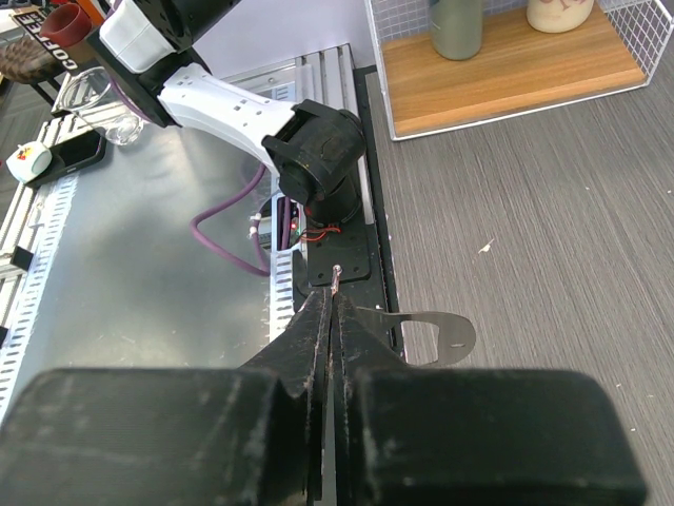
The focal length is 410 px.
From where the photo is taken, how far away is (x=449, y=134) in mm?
514

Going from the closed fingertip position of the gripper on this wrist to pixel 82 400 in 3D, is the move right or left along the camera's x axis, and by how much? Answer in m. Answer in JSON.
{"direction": "left", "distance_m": 0.018}

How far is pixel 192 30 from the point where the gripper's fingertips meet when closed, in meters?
0.257

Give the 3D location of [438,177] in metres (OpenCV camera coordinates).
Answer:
(0.118, -0.089, 0.488)

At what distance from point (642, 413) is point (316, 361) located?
365 millimetres

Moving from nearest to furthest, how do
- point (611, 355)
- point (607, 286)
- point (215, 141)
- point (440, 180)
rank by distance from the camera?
point (611, 355) < point (607, 286) < point (440, 180) < point (215, 141)

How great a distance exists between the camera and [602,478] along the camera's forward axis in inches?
1.16

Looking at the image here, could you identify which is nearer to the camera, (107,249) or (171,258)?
(171,258)

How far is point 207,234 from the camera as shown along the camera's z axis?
538 mm

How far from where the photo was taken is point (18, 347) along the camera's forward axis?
20.62 inches

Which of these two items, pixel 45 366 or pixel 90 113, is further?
pixel 90 113

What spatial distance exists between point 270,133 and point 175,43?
10.8cm

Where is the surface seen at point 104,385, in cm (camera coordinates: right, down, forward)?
(-1.9, 1.1, 3.4)

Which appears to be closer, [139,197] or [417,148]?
[417,148]

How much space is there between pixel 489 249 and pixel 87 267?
0.519 metres

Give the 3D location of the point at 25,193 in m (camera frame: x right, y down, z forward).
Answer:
(-0.519, -0.098, 0.677)

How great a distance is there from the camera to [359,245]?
458 millimetres

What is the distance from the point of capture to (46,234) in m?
0.614

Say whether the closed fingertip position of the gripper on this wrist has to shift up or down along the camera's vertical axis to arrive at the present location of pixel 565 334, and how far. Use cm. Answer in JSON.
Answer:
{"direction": "down", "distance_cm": 5.6}

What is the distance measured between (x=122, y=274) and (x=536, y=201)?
1.684ft

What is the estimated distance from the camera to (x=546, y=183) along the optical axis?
0.447 m

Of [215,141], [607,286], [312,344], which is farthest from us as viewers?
[215,141]

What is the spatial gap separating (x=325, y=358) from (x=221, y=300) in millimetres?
420

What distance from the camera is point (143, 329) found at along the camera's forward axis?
1.607ft

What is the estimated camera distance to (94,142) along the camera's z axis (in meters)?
0.677

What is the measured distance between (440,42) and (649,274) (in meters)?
0.375

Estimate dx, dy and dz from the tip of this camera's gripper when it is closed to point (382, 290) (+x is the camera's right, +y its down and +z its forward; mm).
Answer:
(49, 22, 287)
